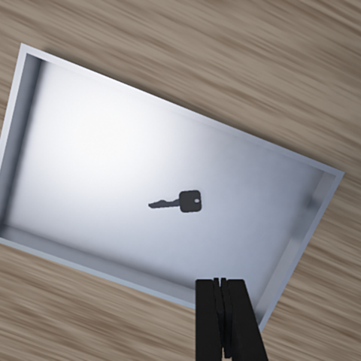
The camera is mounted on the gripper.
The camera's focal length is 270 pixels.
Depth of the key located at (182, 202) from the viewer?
24.5cm

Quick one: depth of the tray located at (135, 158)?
24.2cm

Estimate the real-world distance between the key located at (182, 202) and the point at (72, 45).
16.0cm

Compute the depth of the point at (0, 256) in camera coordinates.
27.7cm

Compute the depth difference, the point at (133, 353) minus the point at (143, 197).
4.3cm

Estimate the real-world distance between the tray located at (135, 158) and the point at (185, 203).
6.1cm

